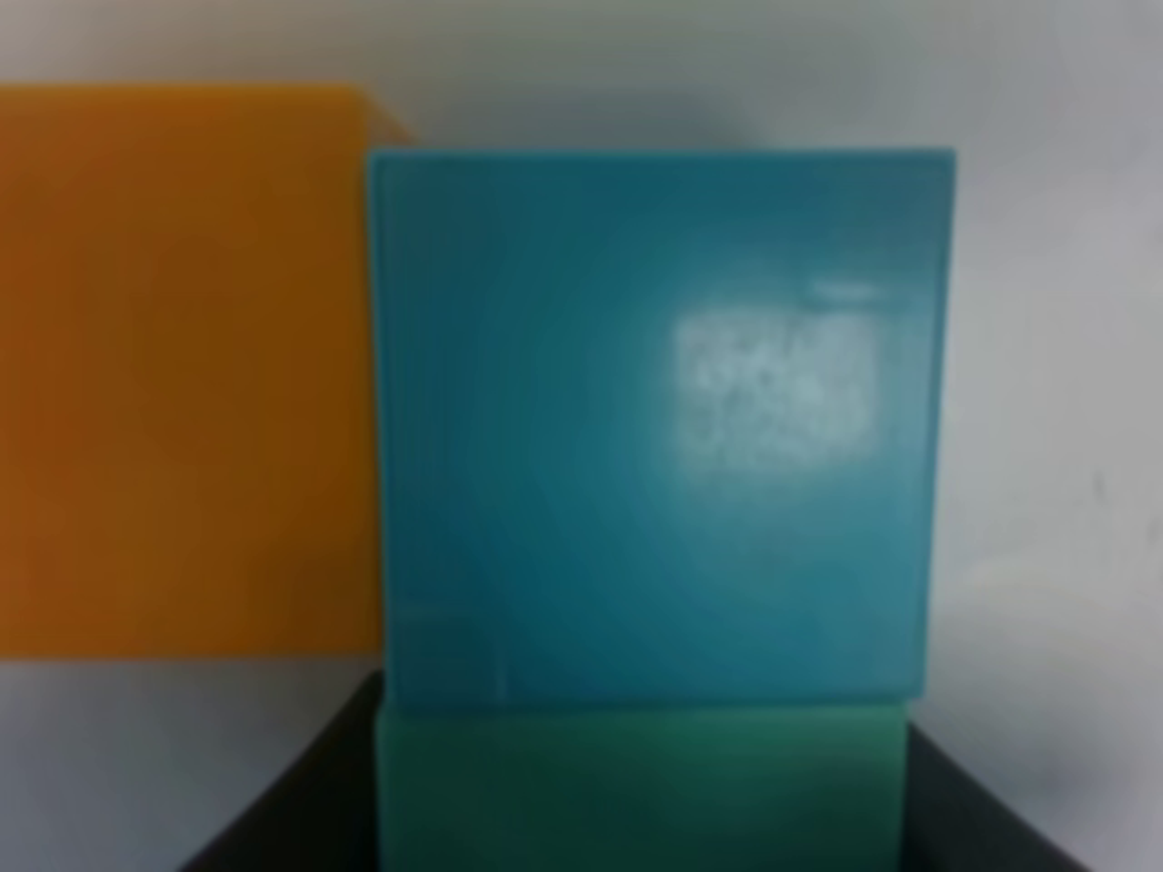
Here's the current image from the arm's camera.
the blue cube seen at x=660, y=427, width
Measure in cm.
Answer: 4.1
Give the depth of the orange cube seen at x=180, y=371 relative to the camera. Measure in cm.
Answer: 8.3
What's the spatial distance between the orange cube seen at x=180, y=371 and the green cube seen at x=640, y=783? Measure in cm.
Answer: 4.7
